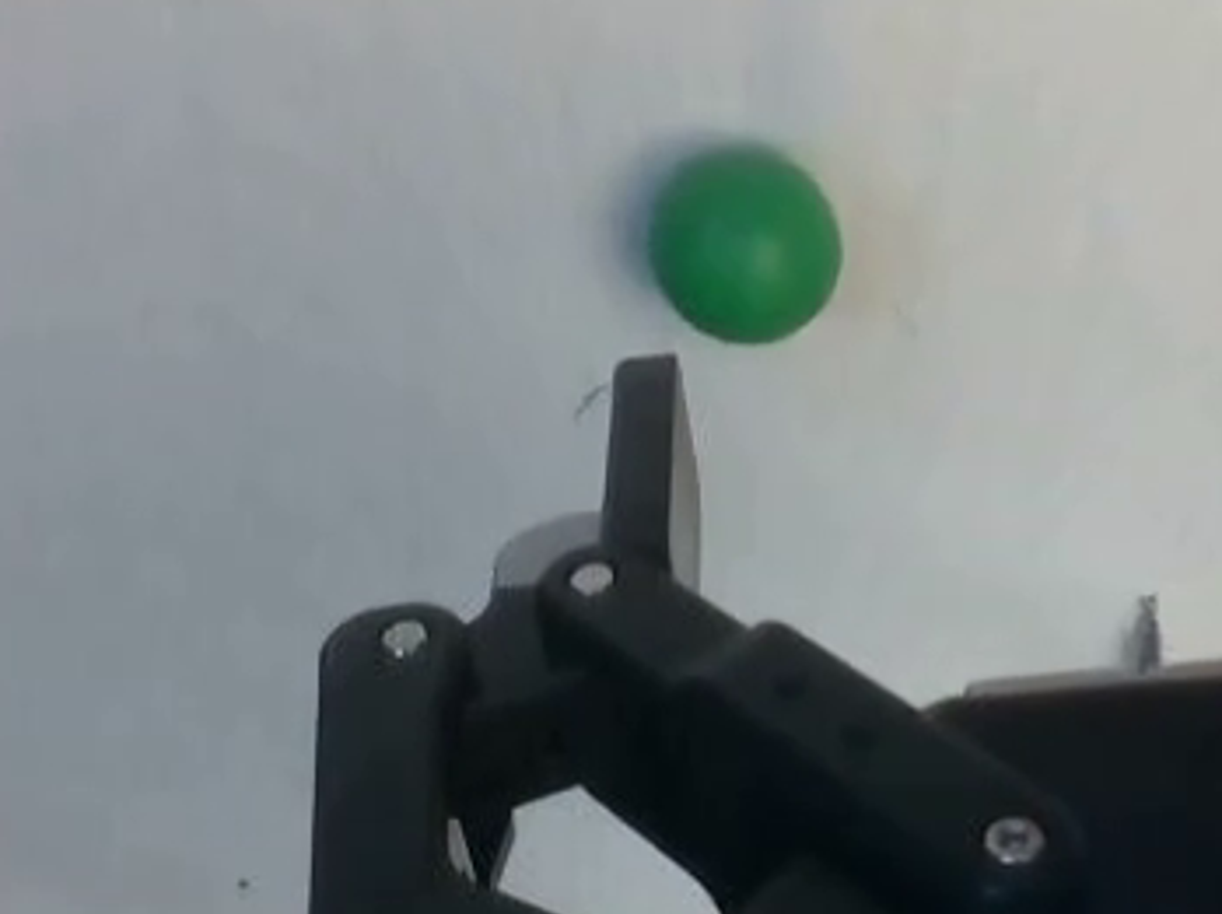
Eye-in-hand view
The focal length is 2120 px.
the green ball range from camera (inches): 18
